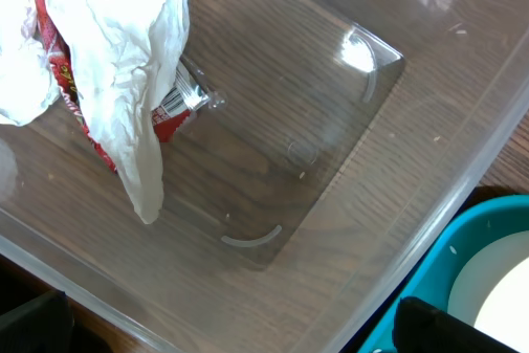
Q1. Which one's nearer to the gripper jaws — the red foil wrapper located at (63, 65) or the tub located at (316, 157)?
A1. tub

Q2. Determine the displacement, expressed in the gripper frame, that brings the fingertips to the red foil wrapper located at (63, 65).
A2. 9.1 cm left / 5.2 cm up / 12.0 cm forward

